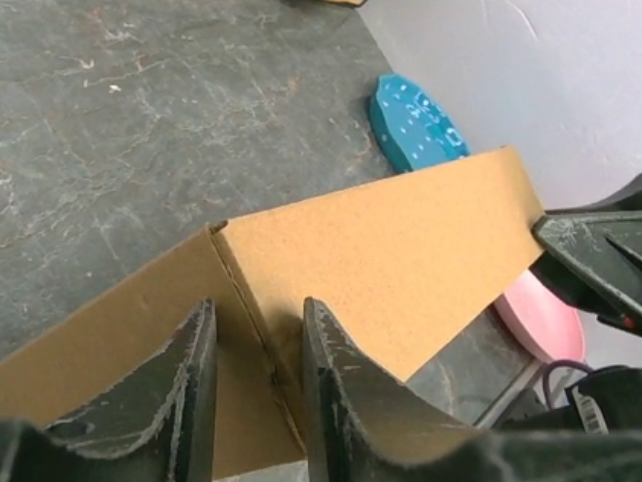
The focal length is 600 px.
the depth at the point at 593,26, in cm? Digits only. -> 73.4
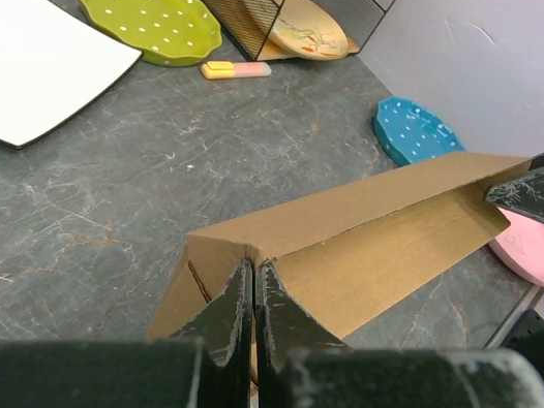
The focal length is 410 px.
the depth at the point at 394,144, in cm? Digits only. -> 66.2
